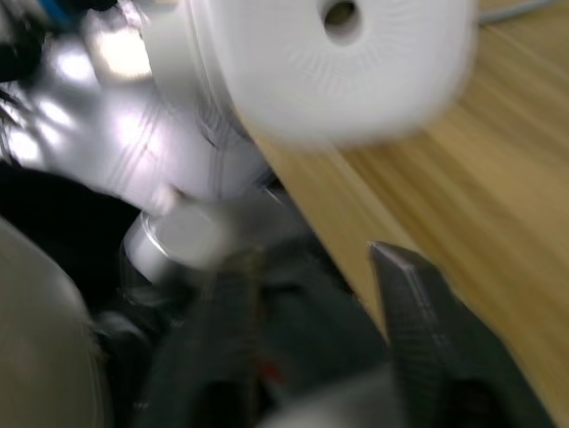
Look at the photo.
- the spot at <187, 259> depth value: 34.7 centimetres.
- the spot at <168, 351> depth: 6.6 centimetres.
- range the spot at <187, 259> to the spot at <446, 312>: 30.0 centimetres.
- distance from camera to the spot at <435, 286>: 7.4 centimetres.
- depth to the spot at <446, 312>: 6.9 centimetres.
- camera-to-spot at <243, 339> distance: 6.5 centimetres.
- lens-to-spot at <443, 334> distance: 6.6 centimetres.
